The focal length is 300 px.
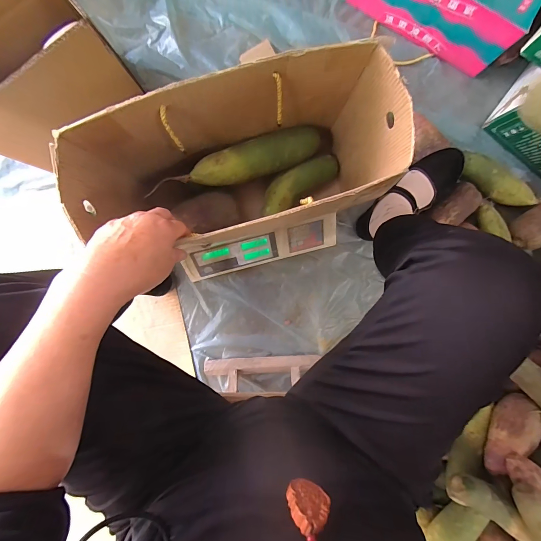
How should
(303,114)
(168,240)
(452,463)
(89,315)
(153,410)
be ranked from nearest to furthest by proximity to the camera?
1. (89,315)
2. (168,240)
3. (153,410)
4. (303,114)
5. (452,463)

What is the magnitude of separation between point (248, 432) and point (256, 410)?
0.038m

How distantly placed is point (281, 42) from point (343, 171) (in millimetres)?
358

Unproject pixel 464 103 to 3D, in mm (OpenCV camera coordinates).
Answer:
(446, -384, 687)

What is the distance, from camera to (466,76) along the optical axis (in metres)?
0.672

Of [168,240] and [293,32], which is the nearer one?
[168,240]

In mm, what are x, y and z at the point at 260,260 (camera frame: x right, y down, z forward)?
(-22, -22, 666)

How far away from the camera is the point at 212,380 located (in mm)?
719

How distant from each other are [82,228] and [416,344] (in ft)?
1.197

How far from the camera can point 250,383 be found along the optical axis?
2.294ft

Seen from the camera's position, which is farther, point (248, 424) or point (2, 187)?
point (2, 187)

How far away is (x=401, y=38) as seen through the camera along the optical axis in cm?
66.5

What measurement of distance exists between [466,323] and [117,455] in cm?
36.7

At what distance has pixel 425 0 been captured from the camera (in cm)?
56.2

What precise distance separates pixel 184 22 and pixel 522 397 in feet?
3.492

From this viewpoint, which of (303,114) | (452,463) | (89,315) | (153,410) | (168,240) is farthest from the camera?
(452,463)

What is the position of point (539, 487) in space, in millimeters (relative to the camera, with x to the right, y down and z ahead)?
(478, 386, 531)

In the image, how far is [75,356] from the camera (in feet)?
0.755

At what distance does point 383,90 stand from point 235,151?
0.721ft

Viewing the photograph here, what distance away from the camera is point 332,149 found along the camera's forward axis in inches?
21.75

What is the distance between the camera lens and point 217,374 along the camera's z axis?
69.1cm

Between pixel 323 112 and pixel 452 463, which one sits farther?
pixel 452 463

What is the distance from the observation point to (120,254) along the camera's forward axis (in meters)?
0.249
